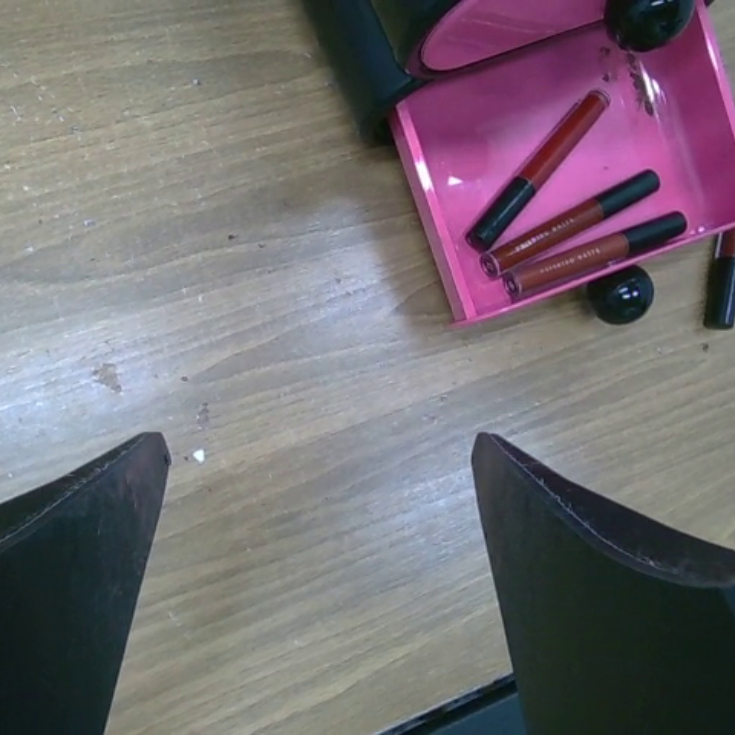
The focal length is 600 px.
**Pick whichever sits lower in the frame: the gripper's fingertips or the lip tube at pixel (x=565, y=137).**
The gripper's fingertips

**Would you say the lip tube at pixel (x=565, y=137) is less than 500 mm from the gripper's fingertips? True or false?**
True

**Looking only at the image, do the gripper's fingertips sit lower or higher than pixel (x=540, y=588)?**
Higher

